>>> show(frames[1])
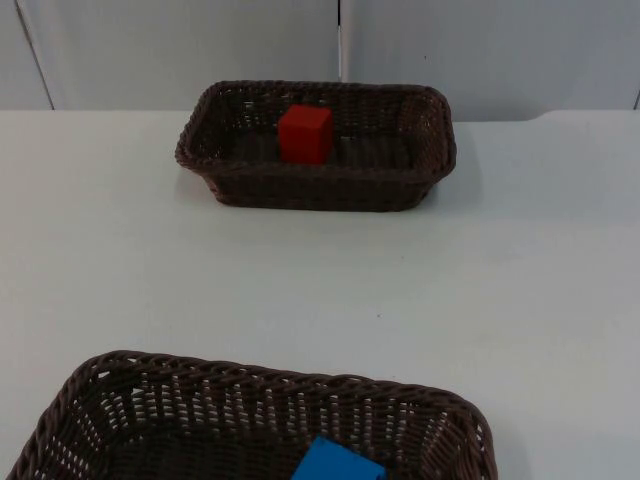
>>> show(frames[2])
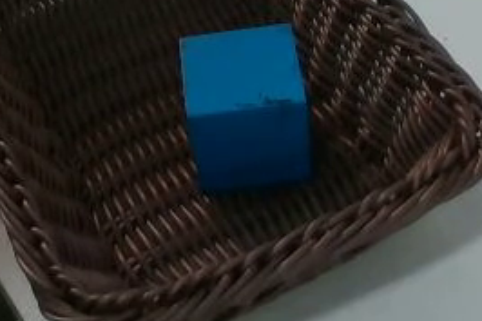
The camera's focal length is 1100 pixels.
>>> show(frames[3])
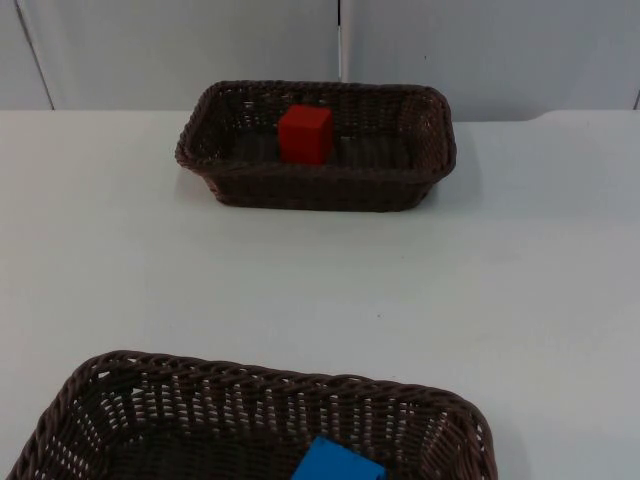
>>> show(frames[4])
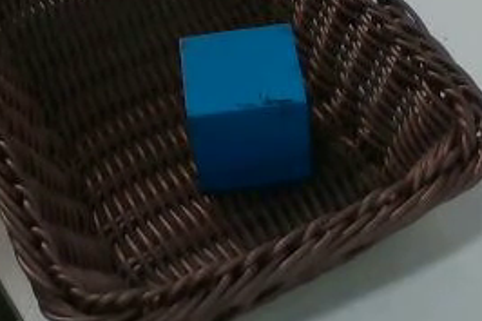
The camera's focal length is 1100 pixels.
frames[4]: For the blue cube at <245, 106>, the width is 4.9 cm.
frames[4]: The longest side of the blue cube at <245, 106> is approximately 6.9 cm.
